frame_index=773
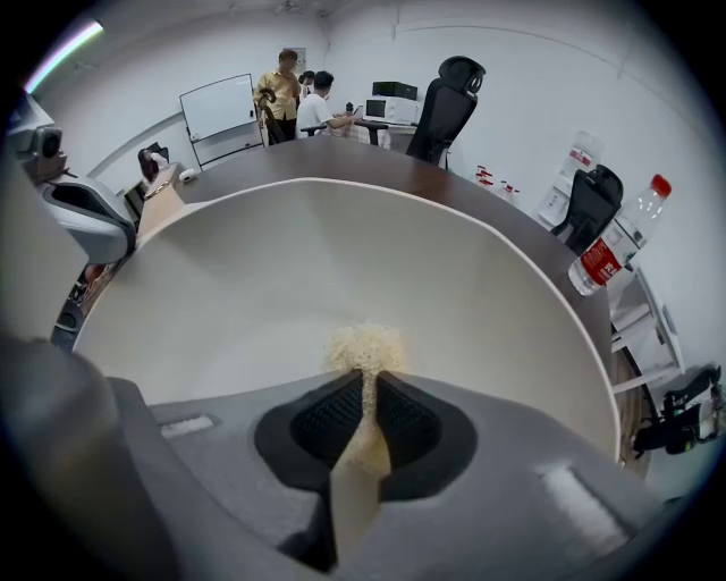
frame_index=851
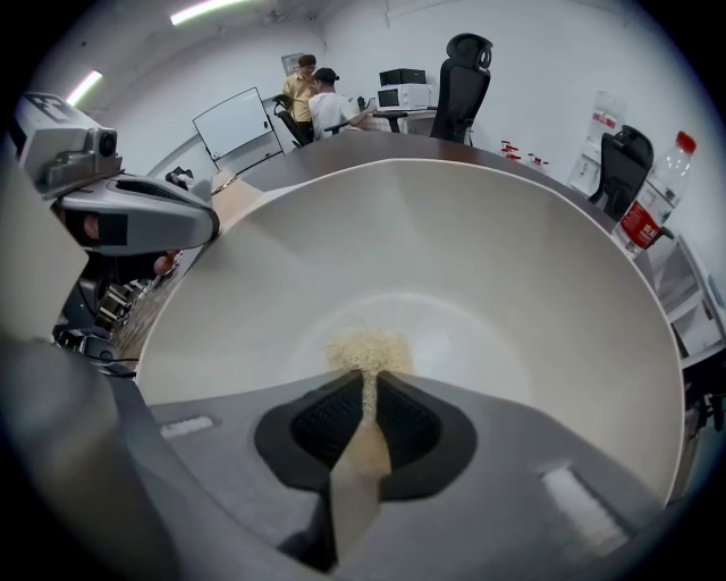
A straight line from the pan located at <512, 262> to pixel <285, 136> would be 154.5 inches long.
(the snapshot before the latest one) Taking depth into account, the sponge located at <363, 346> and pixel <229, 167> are 29.7 inches apart.
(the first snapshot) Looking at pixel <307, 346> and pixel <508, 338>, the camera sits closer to pixel <508, 338>.
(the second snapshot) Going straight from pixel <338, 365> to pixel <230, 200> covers 6.6 inches.
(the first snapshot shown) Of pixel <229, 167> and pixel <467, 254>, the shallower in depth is pixel <467, 254>.
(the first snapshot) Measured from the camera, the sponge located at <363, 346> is 4.8 inches away.
